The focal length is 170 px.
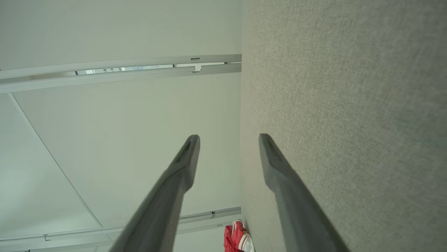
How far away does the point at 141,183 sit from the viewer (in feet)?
3.16

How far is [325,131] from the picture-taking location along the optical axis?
15.6cm

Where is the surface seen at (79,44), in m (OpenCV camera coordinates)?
(-0.538, -0.302, 0.618)

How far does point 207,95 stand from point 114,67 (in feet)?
1.28

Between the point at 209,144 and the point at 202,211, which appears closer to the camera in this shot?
the point at 209,144

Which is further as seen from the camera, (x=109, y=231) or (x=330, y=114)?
(x=109, y=231)

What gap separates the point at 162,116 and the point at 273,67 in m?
0.67

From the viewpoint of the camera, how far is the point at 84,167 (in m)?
0.84

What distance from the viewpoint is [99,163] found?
0.85 metres

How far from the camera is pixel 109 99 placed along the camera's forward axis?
0.72 meters

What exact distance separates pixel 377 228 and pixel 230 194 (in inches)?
43.37

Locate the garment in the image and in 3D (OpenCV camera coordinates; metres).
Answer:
(238, 238), at (0.047, 0.340, 0.513)

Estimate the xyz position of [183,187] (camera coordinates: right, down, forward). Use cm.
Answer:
(-2.0, 3.1, 8.4)

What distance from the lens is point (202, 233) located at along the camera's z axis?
107.1 centimetres

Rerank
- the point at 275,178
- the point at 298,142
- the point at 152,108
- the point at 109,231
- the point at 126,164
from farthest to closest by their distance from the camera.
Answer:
the point at 109,231, the point at 126,164, the point at 152,108, the point at 298,142, the point at 275,178

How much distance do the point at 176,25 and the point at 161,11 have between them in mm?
68

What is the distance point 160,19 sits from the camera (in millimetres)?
629

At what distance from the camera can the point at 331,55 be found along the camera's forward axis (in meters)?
0.14
